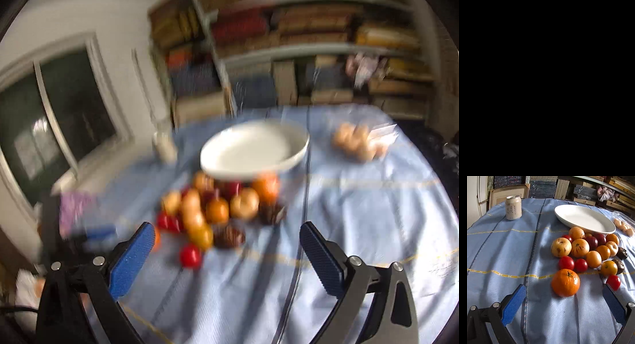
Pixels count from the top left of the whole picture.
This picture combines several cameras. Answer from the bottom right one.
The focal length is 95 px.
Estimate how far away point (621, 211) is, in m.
1.278
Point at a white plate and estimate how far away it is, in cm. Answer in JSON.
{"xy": [602, 229], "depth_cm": 35.6}
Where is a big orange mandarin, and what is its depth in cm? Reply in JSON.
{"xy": [565, 282], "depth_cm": 13.4}
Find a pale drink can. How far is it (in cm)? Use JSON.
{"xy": [513, 208], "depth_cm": 26.7}
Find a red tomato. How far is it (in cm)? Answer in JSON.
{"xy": [613, 282], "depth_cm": 16.1}
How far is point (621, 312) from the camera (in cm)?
6.2
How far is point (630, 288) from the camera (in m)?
0.184
